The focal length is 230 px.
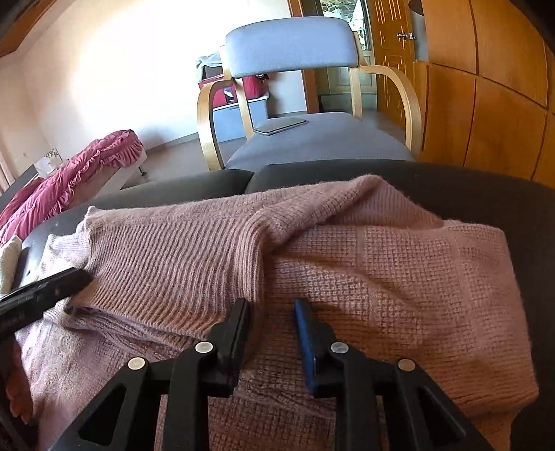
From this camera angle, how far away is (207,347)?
0.07 meters

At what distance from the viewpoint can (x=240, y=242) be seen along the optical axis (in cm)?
13.3

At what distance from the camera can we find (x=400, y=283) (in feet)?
0.37

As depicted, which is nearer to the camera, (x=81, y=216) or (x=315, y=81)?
(x=81, y=216)

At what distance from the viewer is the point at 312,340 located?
77 millimetres

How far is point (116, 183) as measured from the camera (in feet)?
4.61

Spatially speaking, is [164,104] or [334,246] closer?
[334,246]

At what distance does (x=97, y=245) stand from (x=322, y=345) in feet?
0.68

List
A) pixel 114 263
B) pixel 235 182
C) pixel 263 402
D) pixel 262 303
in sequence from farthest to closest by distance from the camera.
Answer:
pixel 235 182 > pixel 114 263 > pixel 262 303 > pixel 263 402

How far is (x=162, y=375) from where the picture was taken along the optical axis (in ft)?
0.18

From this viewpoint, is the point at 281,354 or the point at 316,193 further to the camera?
the point at 316,193

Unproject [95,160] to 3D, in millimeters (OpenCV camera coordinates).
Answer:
(-1229, -481, 1126)

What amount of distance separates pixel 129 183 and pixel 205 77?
115.1cm

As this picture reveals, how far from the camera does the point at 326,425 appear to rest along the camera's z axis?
0.233ft

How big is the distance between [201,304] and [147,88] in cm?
269.1

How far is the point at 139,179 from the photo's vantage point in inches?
71.43

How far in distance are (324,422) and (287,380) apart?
2.9cm

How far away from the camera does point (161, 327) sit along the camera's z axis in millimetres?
103

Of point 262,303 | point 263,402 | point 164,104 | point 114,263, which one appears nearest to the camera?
point 263,402

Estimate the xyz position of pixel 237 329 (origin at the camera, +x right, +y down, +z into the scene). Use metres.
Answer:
(-0.016, 0.041, 0.083)

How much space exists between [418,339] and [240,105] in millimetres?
895

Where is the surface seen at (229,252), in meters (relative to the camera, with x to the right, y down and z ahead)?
(-0.029, 0.016, 0.132)

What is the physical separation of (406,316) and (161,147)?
2834mm
